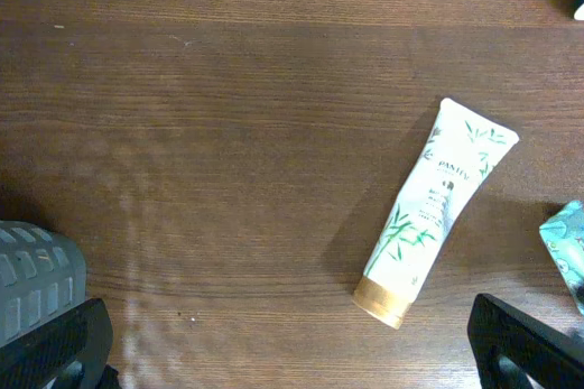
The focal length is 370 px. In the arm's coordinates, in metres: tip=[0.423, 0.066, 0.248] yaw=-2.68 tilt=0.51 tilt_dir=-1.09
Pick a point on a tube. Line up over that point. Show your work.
Tube: at (469, 142)
Where the gripper would land: (293, 237)
Error right in the image ≈ 0.161 m
Error up in the image ≈ 0.091 m
Image right, in the arm's axes = (cos(yaw), sin(yaw)) = (cos(-2.68), sin(-2.68)) = (-0.895, -0.445)
Image up, in the arm's axes = (-sin(yaw), cos(yaw)) = (0.445, -0.895)
Move = error right * image right + error up * image up = 0.161 * (-0.895, -0.445) + 0.091 * (0.445, -0.895) = (-0.104, -0.153) m
New position = tip + move = (0.423, 0.066) + (-0.104, -0.153) = (0.319, -0.087) m
Length of the move = sqrt((-0.104)^2 + (-0.153)^2) = 0.185 m
Lined up before the move (within 0.02 m)? 0.185 >= 0.02, so no
